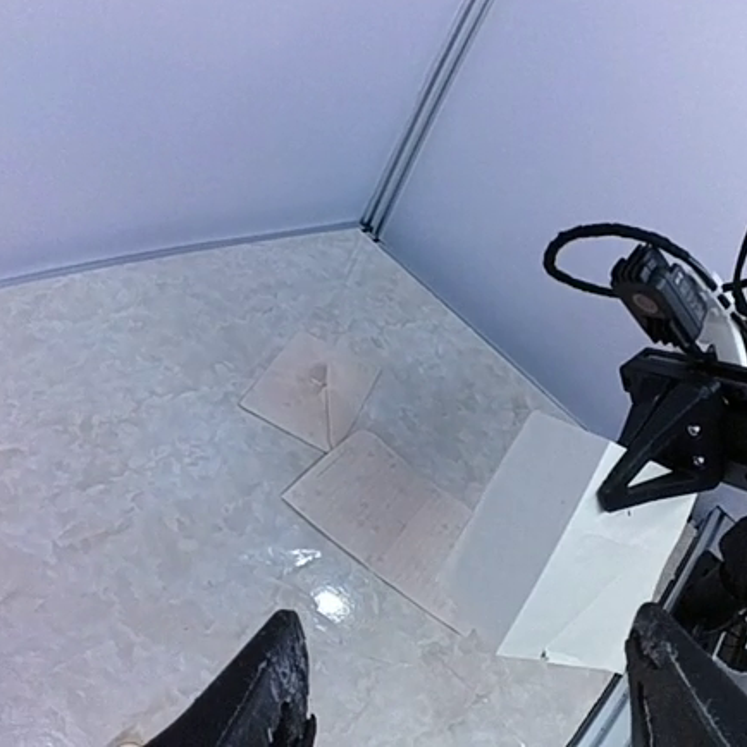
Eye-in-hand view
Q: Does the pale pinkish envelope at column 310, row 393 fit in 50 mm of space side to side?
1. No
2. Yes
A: 1
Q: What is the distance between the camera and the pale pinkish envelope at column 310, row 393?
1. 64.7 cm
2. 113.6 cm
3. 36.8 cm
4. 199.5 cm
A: 1
